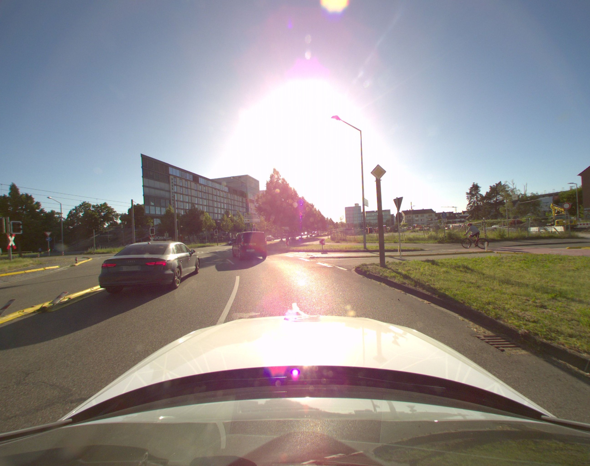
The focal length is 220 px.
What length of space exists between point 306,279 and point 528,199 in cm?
7755

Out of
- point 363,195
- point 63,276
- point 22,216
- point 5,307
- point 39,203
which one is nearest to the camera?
point 5,307

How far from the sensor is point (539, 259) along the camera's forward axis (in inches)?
319

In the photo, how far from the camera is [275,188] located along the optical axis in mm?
42831

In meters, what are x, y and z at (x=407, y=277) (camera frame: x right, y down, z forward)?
(3.14, 1.30, 6.39)

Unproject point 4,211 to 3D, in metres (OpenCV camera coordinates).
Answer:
(-49.43, -3.33, 37.01)

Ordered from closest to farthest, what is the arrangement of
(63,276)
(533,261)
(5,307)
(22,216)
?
(5,307) → (533,261) → (63,276) → (22,216)

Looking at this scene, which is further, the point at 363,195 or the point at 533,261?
the point at 363,195

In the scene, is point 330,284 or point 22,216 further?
point 22,216

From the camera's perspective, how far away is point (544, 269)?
21.0 feet

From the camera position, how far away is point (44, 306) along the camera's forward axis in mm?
5072

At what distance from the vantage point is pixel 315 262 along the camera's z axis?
1190 centimetres

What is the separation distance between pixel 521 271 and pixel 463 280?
7.68 feet

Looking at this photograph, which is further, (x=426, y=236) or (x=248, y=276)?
(x=426, y=236)

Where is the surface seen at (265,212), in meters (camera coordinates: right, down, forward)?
(-6.27, -3.47, 41.08)

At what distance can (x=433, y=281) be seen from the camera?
18.9 feet

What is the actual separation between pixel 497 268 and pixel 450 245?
1337 centimetres

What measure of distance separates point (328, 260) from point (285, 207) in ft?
99.2

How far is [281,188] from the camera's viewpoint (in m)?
41.6

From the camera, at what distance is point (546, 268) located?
6.51 m

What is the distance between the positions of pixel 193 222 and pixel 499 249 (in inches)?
2823

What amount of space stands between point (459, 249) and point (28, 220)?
61.2m

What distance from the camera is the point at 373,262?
32.0ft
